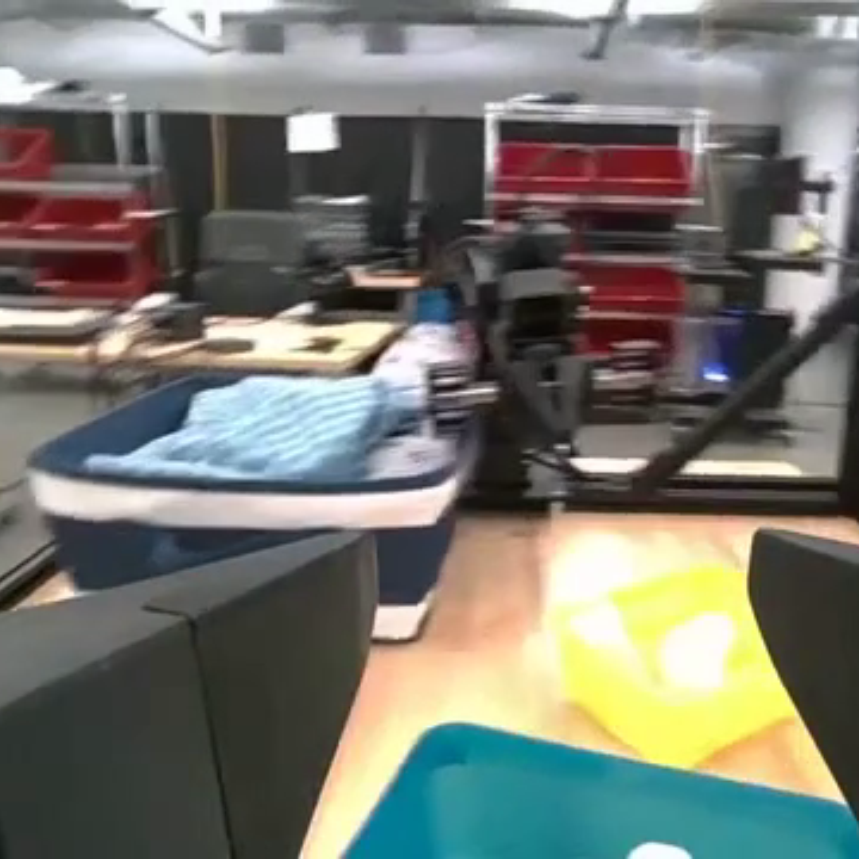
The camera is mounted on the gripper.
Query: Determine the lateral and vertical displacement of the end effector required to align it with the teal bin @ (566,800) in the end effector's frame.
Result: The in-plane displacement from the gripper axis to the teal bin @ (566,800) amounts to 2 centimeters right and 21 centimeters down.
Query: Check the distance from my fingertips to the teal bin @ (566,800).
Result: From the fingertips, the distance to the teal bin @ (566,800) comes to 26 centimeters.
